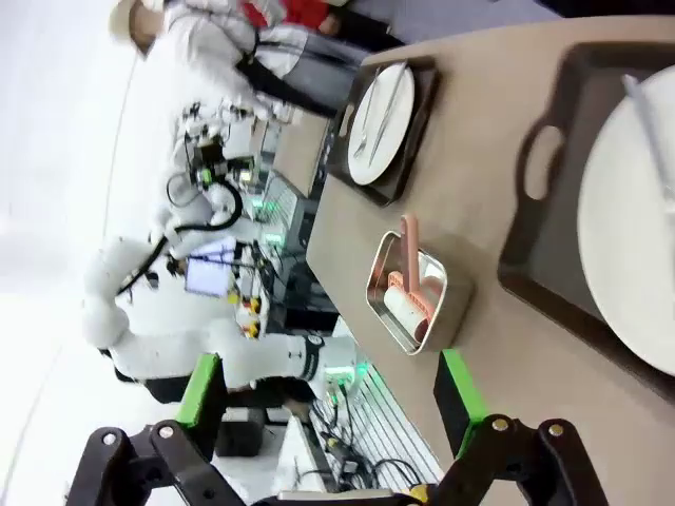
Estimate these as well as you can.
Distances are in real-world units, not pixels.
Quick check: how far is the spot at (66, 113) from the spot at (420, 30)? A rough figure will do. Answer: Straight-line distance, the spot at (66, 113) to the spot at (420, 30): 380 centimeters.
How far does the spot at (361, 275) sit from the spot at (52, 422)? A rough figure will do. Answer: Between the spot at (52, 422) and the spot at (361, 275), the distance is 281 centimeters.
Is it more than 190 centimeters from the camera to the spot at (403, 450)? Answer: no
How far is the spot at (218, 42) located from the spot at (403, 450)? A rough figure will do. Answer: The actual distance between the spot at (218, 42) and the spot at (403, 450) is close to 133 centimeters.
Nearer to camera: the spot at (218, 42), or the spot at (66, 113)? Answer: Depth-wise, of the spot at (218, 42) and the spot at (66, 113), the nearer is the spot at (218, 42).
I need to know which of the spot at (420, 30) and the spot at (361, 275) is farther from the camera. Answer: Seen from the camera, of the spot at (420, 30) and the spot at (361, 275) the further one is the spot at (420, 30).
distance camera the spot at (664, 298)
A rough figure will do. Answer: Seen from the camera, the spot at (664, 298) lies at a depth of 23 centimeters.
